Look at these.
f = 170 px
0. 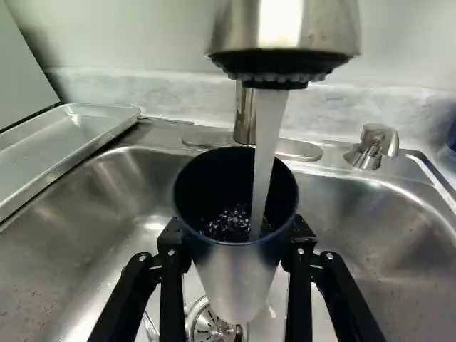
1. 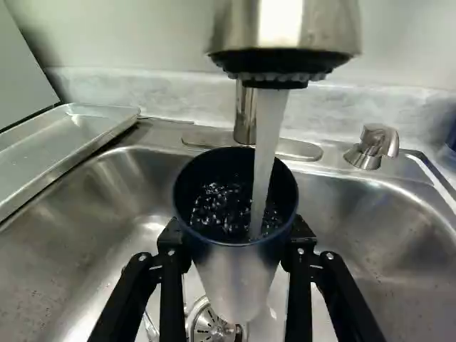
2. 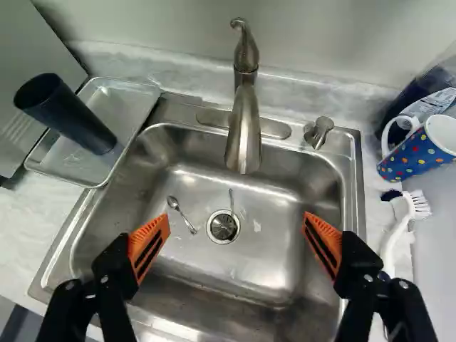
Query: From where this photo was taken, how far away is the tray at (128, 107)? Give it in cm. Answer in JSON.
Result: {"estimate_cm": 48.9}
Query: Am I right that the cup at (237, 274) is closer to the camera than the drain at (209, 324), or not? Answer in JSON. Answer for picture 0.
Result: {"estimate": true}
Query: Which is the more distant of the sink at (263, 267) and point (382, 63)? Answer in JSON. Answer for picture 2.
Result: {"estimate": "sink at (263, 267)"}
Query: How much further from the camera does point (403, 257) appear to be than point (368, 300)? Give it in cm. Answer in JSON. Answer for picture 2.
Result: {"estimate_cm": 23.8}
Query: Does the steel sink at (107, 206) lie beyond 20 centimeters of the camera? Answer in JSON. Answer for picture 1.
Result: {"estimate": true}
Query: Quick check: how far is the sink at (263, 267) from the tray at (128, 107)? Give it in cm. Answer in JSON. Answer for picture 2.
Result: {"estimate_cm": 62.3}
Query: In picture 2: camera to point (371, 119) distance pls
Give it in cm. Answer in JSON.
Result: {"estimate_cm": 44.5}
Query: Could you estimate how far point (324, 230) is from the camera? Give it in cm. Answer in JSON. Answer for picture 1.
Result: {"estimate_cm": 33.5}
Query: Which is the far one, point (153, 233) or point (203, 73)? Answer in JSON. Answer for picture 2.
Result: {"estimate": "point (203, 73)"}
